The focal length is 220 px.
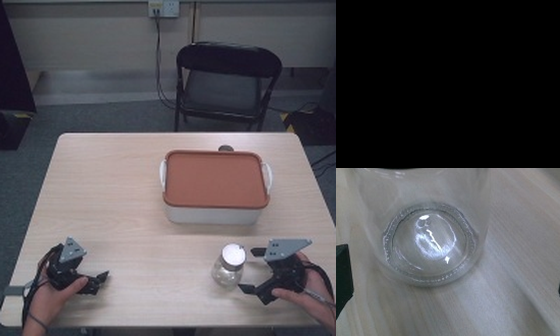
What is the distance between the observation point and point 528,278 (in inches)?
5.00

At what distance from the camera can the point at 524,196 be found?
15.6 centimetres

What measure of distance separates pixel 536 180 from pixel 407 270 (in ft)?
0.37

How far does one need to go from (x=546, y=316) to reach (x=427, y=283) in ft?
0.21

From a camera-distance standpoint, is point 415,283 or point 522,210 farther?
point 522,210

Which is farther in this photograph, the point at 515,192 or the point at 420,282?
the point at 515,192

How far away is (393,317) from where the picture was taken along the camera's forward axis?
0.383ft

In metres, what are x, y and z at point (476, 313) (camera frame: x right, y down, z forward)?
(0.015, 0.031, 0.118)

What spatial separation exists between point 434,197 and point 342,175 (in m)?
0.08

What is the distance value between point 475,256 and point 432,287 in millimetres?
32

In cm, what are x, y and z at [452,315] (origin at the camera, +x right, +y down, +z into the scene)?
(0.2, 3.3, 11.7)

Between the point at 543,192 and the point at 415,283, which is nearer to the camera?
the point at 415,283

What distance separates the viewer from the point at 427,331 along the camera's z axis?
11.4 centimetres

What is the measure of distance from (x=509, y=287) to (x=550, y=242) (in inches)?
1.59

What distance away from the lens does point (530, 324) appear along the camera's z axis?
4.54 inches

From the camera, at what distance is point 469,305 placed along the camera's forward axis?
12.0 centimetres

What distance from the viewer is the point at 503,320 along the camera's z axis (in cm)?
11.6

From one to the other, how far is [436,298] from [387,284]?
0.095 feet

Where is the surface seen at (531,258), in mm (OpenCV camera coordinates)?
(49, 4, 133)

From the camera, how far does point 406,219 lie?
0.15 metres

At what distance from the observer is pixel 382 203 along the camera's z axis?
0.15 metres
